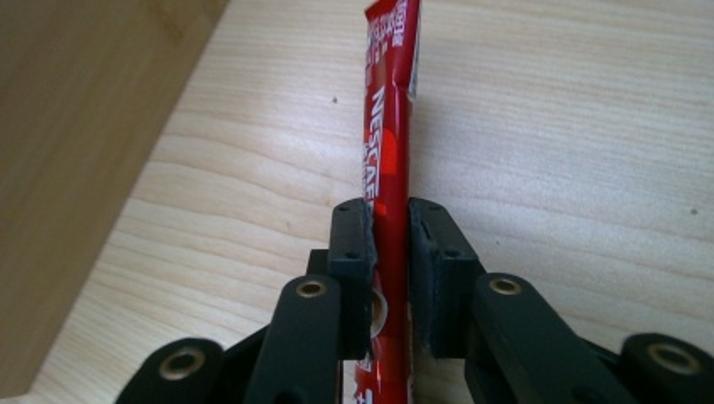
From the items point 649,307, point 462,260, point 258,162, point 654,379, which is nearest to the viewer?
point 654,379

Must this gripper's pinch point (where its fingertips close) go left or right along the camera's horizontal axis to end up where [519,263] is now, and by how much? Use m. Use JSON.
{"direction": "right", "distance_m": 0.042}

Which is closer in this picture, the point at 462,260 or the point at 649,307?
the point at 462,260

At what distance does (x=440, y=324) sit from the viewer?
0.242 ft

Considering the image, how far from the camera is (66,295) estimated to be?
0.473 feet

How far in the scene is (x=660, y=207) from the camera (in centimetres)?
11.0

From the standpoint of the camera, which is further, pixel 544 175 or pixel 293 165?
pixel 293 165

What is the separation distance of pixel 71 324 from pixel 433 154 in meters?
0.158

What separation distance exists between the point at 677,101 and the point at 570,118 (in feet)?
0.107

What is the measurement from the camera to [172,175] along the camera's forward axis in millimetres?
159

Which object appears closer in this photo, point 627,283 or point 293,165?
point 627,283

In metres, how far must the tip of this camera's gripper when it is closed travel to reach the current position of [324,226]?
0.030

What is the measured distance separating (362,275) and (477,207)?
6.5cm

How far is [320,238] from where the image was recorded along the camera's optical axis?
0.133 meters

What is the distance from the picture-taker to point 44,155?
12.8 cm

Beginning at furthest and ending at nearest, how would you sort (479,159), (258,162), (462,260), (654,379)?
(258,162) → (479,159) → (462,260) → (654,379)

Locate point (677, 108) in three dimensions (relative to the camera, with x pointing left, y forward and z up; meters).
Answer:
(-0.105, 0.119, 0.030)

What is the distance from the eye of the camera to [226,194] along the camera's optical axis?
0.149 meters

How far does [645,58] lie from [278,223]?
14.3 cm

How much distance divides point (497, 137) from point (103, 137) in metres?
0.152

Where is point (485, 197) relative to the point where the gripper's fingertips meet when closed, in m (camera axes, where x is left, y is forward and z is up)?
(-0.035, 0.011, 0.008)

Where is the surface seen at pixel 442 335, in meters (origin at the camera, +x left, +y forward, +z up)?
(-0.017, 0.075, -0.027)

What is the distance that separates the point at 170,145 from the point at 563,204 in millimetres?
160

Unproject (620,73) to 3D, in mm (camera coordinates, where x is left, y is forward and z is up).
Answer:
(-92, 127, 45)

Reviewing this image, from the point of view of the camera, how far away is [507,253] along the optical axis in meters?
0.116

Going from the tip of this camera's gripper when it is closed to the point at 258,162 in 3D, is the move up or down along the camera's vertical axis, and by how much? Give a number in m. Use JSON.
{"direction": "up", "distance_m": 0.023}

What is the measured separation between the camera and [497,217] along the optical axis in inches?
4.74
